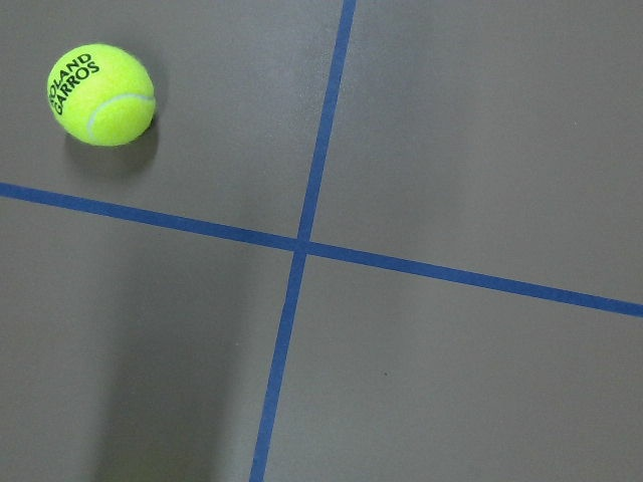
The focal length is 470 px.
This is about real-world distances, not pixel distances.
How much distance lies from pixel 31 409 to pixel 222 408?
13.7 centimetres

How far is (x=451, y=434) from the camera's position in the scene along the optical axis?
34.9cm

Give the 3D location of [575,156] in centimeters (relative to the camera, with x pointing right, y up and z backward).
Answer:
(20.7, 6.8, -37.8)

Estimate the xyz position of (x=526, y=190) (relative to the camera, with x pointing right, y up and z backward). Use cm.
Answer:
(16.5, 4.0, -37.2)

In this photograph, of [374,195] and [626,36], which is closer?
[374,195]

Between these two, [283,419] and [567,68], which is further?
[567,68]

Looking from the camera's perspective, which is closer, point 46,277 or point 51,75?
point 51,75

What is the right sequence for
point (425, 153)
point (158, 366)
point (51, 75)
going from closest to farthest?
point (51, 75) → point (158, 366) → point (425, 153)

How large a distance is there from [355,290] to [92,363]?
200 millimetres

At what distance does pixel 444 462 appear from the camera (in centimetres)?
34.8

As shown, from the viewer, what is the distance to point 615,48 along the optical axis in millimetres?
389

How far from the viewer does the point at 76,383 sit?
338 mm

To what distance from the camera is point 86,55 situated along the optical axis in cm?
29.8

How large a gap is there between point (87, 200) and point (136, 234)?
4.5cm

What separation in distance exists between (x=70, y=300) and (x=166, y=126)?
149mm

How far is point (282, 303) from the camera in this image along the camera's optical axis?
352mm

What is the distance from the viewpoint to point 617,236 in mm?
373

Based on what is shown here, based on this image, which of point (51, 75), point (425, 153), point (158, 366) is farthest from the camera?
point (425, 153)

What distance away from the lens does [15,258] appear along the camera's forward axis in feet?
1.129

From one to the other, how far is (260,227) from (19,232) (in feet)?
0.586

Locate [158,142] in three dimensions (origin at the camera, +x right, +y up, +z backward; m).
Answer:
(-0.125, 0.076, -0.358)

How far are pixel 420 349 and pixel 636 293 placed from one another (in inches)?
7.10

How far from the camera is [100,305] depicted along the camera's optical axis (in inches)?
13.55
